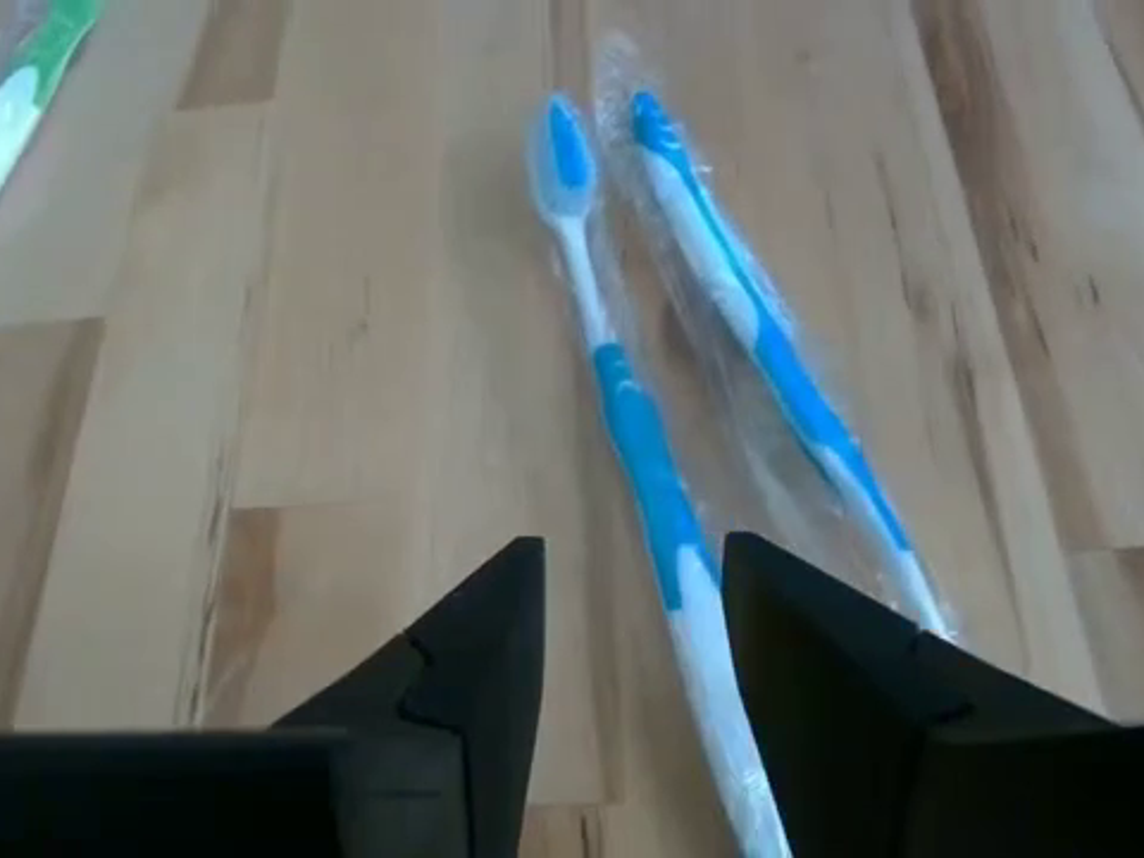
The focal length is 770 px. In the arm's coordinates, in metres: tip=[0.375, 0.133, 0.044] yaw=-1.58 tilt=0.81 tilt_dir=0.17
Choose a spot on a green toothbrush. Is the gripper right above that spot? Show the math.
Green toothbrush: at (10, 115)
Going straight down, the gripper lands at: (672, 621)
Offset right in the image ≈ -0.185 m
Offset up in the image ≈ 0.150 m
Image right, in the arm's axes = (cos(yaw), sin(yaw)) = (cos(-1.58), sin(-1.58)) = (-0.009, -1.000)
Image up, in the arm's axes = (-sin(yaw), cos(yaw)) = (1.000, -0.009)
Move = offset right × image right + offset up × image up = -0.185 × (-0.009, -1.000) + 0.150 × (1.000, -0.009) = (0.152, 0.184) m
Goal = tip + move = (0.375, 0.133) + (0.152, 0.184) = (0.527, 0.317) m
Length of the move = √(0.152² + 0.184²) = 0.239 m
Lined up (within 0.02 m)? 0.239 ≥ 0.02, so no
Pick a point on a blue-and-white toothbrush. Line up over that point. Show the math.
Blue-and-white toothbrush: at (561, 163)
Going straight down, the gripper lands at: (672, 621)
Offset right in the image ≈ -0.021 m
Offset up in the image ≈ 0.112 m
Image right, in the arm's axes = (cos(yaw), sin(yaw)) = (cos(-1.58), sin(-1.58)) = (-0.009, -1.000)
Image up, in the arm's axes = (-sin(yaw), cos(yaw)) = (1.000, -0.009)
Move = offset right × image right + offset up × image up = -0.021 × (-0.009, -1.000) + 0.112 × (1.000, -0.009) = (0.112, 0.020) m
Goal = tip + move = (0.375, 0.133) + (0.112, 0.020) = (0.487, 0.153) m
Length of the move = √(0.112² + 0.020²) = 0.114 m
Lined up before the move (within 0.02 m)? 0.114 ≥ 0.02, so no
